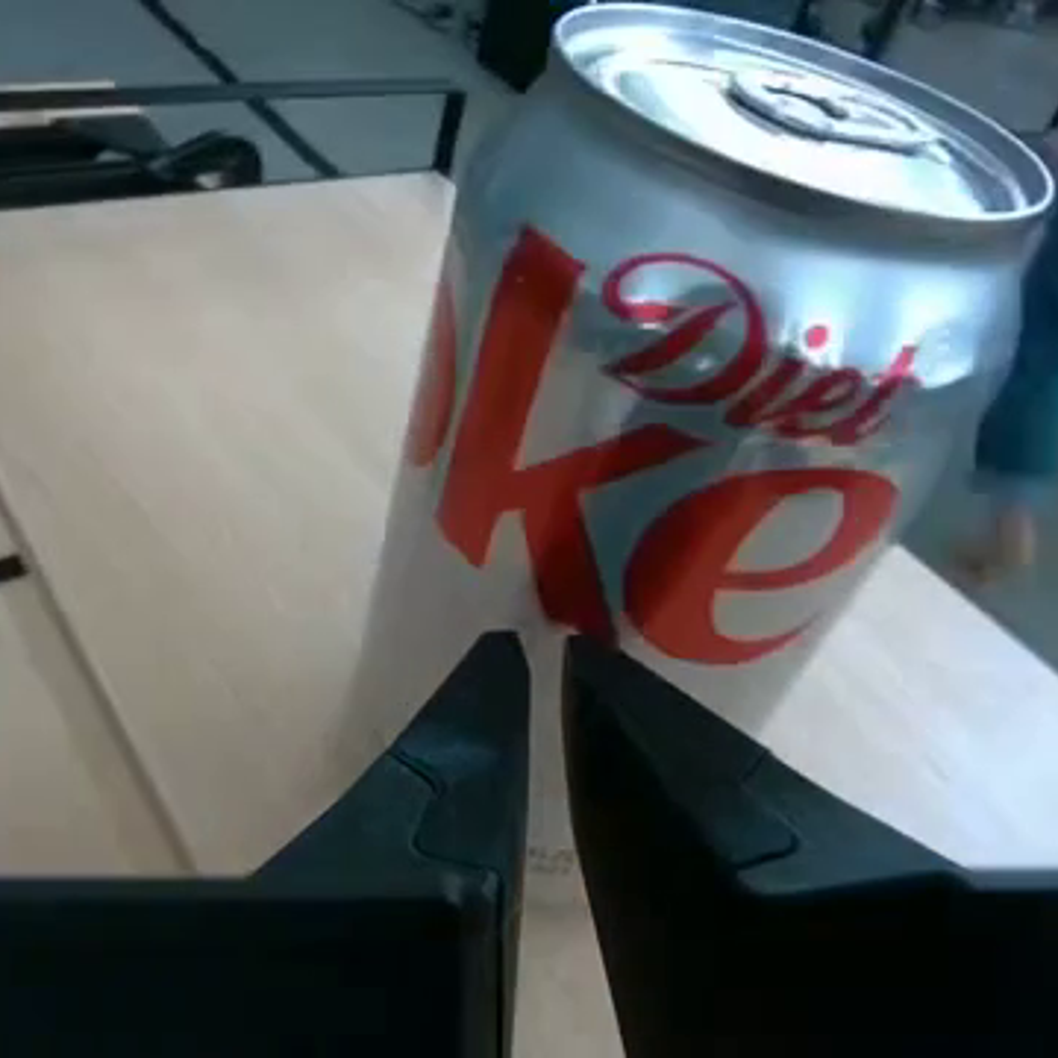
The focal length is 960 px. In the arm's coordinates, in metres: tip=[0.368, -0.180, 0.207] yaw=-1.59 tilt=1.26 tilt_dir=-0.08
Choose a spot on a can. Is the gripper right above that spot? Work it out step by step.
Can: at (718, 442)
Where the gripper would land: (466, 966)
Gap right in the image ≈ 0.011 m
Gap up in the image ≈ 0.014 m
Image right, in the arm's axes = (cos(yaw), sin(yaw)) = (cos(-1.59), sin(-1.59)) = (-0.019, -1.000)
Image up, in the arm's axes = (-sin(yaw), cos(yaw)) = (1.000, -0.019)
Move = gap right · image right + gap up · image up = 0.011 · (-0.019, -1.000) + 0.014 · (1.000, -0.019) = (0.014, -0.011) m
Goal = tip + move = (0.368, -0.180) + (0.014, -0.011) = (0.382, -0.191) m
Length of the move = √(0.014² + (-0.011)²) = 0.018 m
Lined up (within 0.02 m)? 0.018 < 0.02, so yes
